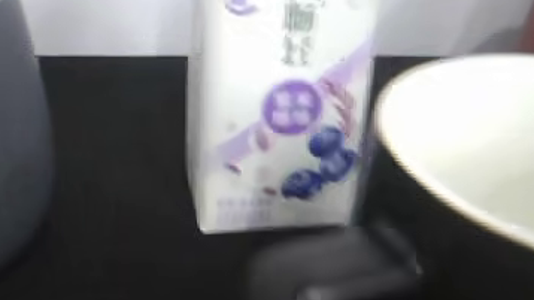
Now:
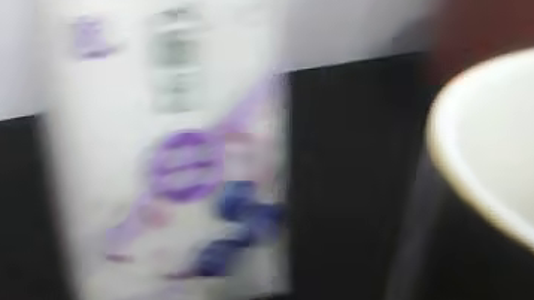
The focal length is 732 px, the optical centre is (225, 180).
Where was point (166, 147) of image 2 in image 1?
[280, 89]
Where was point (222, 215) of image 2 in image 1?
[312, 151]
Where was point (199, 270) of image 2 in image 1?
[288, 190]
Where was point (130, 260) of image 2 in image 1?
[240, 171]
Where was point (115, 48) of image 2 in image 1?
[258, 11]
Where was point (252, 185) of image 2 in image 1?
[338, 133]
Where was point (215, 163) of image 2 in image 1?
[314, 110]
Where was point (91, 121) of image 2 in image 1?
[231, 62]
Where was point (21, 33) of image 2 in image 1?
out of view
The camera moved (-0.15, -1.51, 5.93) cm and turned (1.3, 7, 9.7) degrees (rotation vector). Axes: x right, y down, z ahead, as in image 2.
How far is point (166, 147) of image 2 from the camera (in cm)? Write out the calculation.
Same point in image 1: (280, 89)
Lens distortion: small
Without the rotation = (280, 89) rotated by (-1.3, -7, -9.7) degrees = (176, 105)
Parallax in y = 105 - 147 = -42 px
Pixels from centre = 105 - 180 = -75 px
Depth = (focal length * move down - pixels from centre * move ahead) / parallax = (732 * (-1.51) - (-75) * 5.93) / (-42) = (-1105.32 - (-444.75)) / (-42) = -660.57 / (-42) = 15.7 cm
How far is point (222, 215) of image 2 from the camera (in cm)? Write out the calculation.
Same point in image 1: (312, 151)
Lens distortion: small
Without the rotation = (312, 151) rotated by (-1.3, -7, -9.7) degrees = (218, 161)
Parallax in y = 161 - 215 = -54 px
Pixels from centre = 161 - 180 = -19 px
Depth = (focal length * move down - pixels from centre * move ahead) / parallax = (732 * (-1.51) - (-19) * 5.93) / (-54) = (-1105.32 - (-112.67)) / (-54) = -992.65 / (-54) = 18.4 cm
